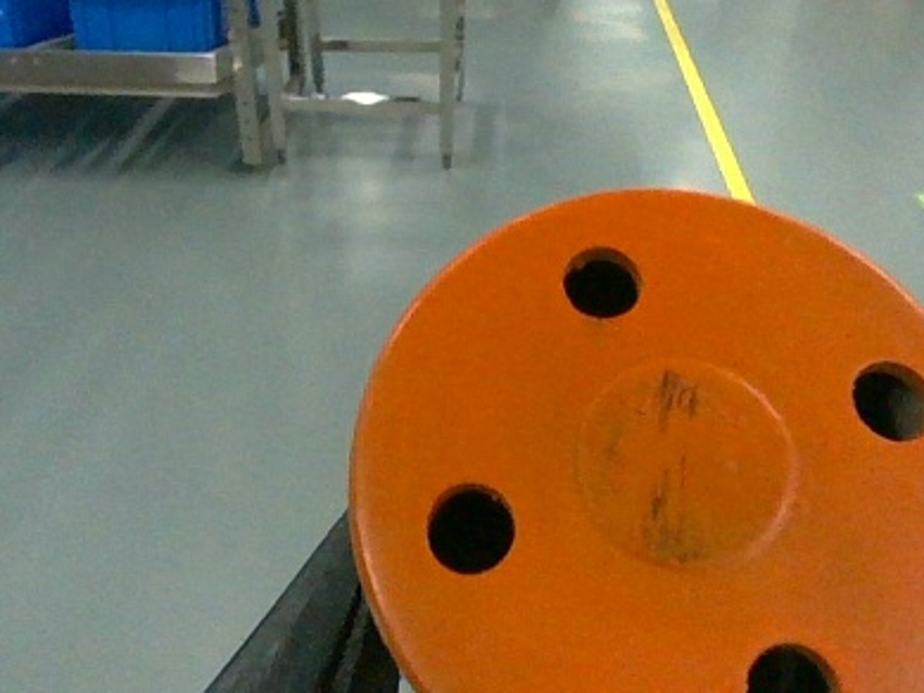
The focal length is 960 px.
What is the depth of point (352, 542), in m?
0.072
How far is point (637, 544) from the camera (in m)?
0.065
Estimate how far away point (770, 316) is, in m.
0.068
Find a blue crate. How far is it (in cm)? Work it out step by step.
Location: (162, 8)
Opposite edges: (70, 8), (222, 8)
Apparent size = 222 - 70 = 152 px
Physical size ≈ 34.5 cm
Distance = focal length · physical size / apparent size = 960 · 34.5 / 152 = 217.9 cm
